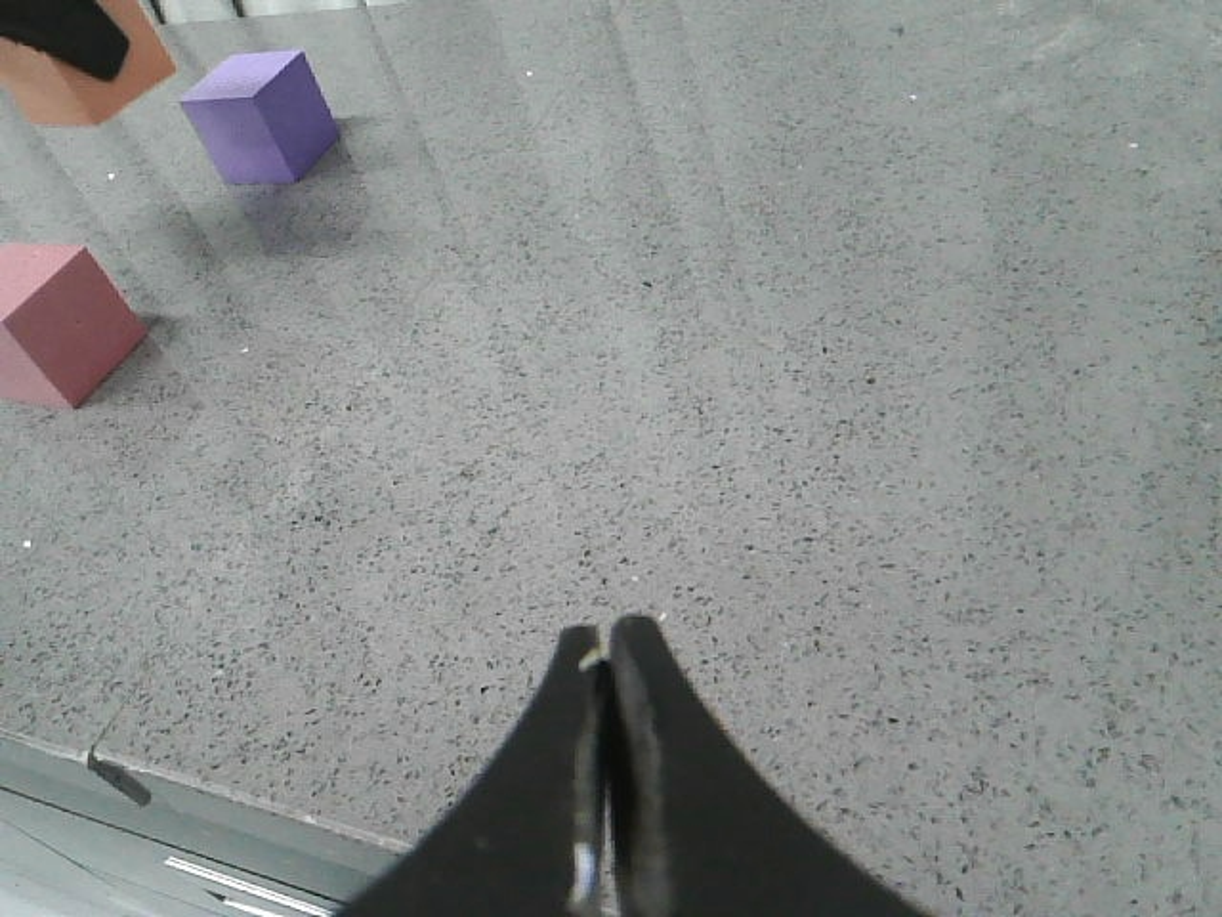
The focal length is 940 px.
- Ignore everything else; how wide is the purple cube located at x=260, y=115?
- 8.1cm
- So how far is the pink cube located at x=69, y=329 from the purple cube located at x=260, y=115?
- 18.7cm
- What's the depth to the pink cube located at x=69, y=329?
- 47.5cm
